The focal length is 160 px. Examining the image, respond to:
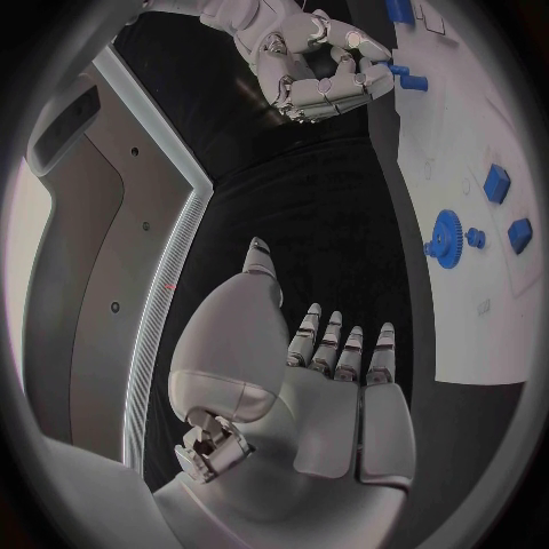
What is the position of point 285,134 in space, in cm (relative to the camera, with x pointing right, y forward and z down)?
(8.6, 104.0, -90.9)

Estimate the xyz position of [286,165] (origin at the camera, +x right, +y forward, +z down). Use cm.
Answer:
(9.2, 107.9, -68.5)

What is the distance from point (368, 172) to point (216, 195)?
1.438 metres

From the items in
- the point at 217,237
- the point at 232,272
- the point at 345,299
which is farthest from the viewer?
the point at 217,237

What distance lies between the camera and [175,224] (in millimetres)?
1305

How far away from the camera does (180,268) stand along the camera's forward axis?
4.263 ft

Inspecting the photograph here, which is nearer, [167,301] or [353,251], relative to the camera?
[353,251]

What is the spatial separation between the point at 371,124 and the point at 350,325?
60.5 cm

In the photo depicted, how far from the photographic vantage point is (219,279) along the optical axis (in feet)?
3.111

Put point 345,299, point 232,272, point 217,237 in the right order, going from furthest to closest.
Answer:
1. point 217,237
2. point 232,272
3. point 345,299

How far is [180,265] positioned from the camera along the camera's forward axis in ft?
4.268

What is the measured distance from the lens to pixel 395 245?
505 millimetres

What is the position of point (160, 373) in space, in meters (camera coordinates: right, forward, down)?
(-0.905, 0.920, 0.630)

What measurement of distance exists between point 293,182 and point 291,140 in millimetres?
403

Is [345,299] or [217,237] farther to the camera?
[217,237]

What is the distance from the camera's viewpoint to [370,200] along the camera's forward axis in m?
0.635

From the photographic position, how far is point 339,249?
2.068 ft

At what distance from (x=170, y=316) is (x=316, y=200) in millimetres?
1304

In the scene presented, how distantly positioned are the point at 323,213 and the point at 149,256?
1425mm

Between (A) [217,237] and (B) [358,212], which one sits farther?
(A) [217,237]

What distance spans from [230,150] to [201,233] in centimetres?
70.0

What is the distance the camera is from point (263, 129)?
1.043 meters

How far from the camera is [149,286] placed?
1.126 meters
